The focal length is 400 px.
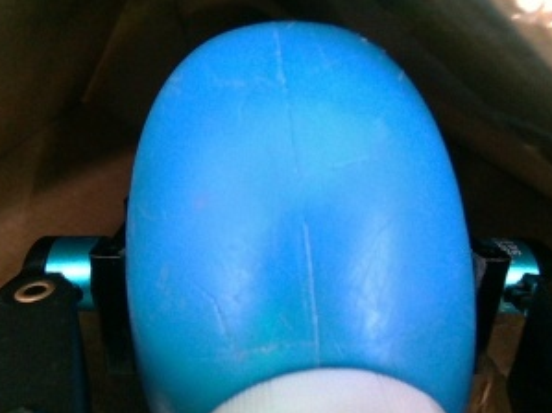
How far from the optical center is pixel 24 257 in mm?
80

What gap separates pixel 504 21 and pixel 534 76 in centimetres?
1.2

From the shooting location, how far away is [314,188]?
0.07 m

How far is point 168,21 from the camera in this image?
18.5 cm

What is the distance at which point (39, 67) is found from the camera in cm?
11.4

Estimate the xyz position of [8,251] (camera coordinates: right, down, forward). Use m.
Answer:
(-0.061, 0.010, 0.087)

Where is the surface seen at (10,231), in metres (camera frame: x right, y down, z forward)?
(-0.068, 0.006, 0.097)

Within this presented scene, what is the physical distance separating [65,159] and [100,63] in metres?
0.07

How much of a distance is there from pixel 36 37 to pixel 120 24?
0.304ft

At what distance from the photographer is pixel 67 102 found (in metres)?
0.17

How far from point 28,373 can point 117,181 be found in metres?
0.11

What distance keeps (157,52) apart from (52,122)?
63 mm

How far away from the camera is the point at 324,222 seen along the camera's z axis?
2.68 inches

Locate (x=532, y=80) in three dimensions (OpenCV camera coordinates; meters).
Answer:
(0.033, -0.017, 0.055)

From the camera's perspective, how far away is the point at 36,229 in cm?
10.4

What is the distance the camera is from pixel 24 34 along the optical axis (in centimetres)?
9.3

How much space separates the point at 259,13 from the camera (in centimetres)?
18.5
